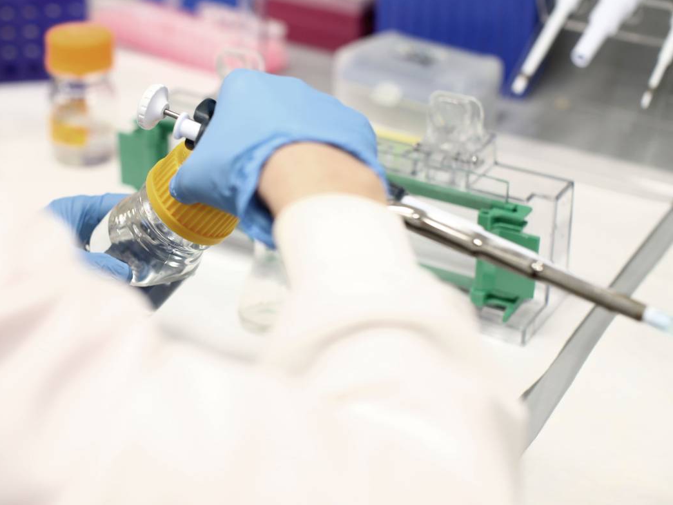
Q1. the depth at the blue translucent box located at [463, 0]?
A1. The estimated depth of the blue translucent box located at [463, 0] from the camera is 117.9 centimeters.

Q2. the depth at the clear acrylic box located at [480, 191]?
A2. The estimated depth of the clear acrylic box located at [480, 191] from the camera is 84.4 centimeters.

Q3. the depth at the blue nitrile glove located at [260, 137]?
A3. The estimated depth of the blue nitrile glove located at [260, 137] from the camera is 67.5 centimeters.

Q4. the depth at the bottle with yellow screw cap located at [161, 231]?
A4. The estimated depth of the bottle with yellow screw cap located at [161, 231] from the camera is 74.9 centimeters.

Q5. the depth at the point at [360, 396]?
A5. The estimated depth of the point at [360, 396] from the camera is 58.8 centimeters.

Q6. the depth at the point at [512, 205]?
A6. The estimated depth of the point at [512, 205] from the camera is 82.9 centimeters.

